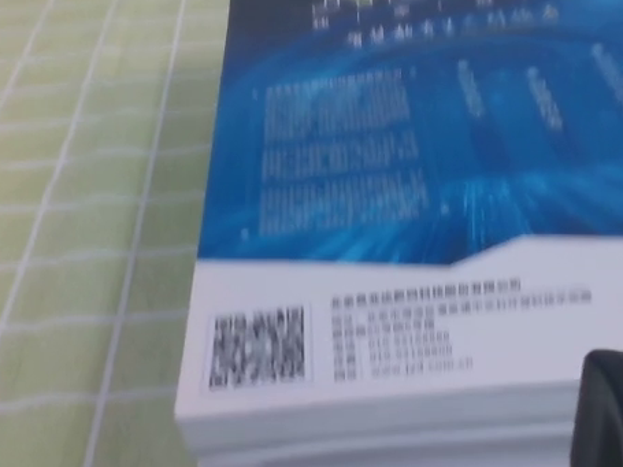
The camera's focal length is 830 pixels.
0.1 m: is the surface at x=459, y=69 farther than that from the camera?
=> Yes
What is the distance between the camera and the surface at x=97, y=115 (m)? Tell me briefly.
=> Roughly 0.458 m from the viewpoint.
The surface at x=347, y=236 and the surface at x=615, y=438: which one is nearer to the camera? Tell me briefly.
=> Looks like the surface at x=615, y=438.
Where along the depth axis is the surface at x=215, y=13, counting from the camera (m)? Answer in a sentence.
=> It's about 0.545 m away.
